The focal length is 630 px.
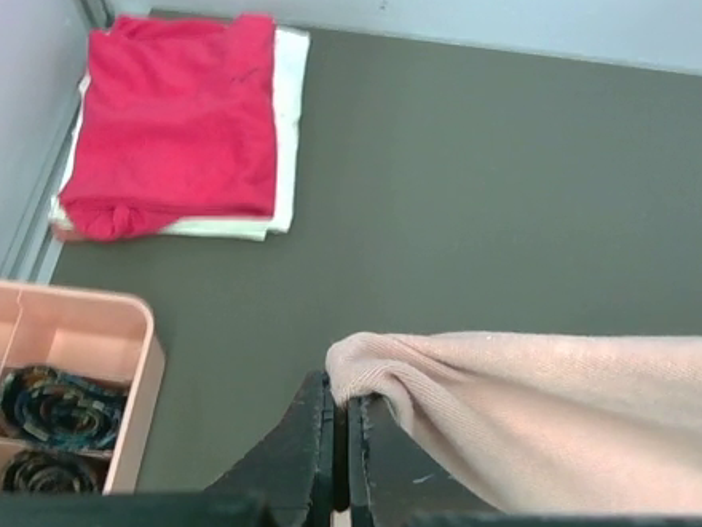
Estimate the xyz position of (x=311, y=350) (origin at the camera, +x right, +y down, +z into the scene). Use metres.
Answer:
(-0.036, 0.080, 0.570)

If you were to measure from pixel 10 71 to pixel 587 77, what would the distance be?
0.62 meters

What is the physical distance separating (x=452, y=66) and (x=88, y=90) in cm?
39.8

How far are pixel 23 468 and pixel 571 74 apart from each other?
26.88 inches

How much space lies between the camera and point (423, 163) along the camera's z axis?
0.67 meters

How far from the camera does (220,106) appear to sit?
24.00 inches

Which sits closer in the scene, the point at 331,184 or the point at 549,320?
the point at 549,320

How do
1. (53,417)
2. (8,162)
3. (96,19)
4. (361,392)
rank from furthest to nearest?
(96,19) → (8,162) → (53,417) → (361,392)

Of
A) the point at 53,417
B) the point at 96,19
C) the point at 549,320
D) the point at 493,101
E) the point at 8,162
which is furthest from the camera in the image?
the point at 96,19

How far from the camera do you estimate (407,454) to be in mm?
91

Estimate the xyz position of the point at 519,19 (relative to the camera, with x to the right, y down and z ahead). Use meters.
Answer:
(0.188, -0.270, 0.714)

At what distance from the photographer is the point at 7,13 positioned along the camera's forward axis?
0.61m

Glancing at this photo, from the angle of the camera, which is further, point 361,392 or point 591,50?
point 591,50

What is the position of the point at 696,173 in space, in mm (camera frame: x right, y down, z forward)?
(368, -95, 673)

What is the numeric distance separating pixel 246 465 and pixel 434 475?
2.7 centimetres

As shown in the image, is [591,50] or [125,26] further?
[591,50]

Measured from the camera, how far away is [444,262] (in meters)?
0.61

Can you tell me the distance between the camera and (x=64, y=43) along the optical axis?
28.31 inches

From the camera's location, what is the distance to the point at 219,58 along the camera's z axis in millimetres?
646

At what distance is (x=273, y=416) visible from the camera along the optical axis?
541 millimetres

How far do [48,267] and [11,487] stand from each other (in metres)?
0.23

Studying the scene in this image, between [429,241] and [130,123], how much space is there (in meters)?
0.32

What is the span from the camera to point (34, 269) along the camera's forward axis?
620 mm
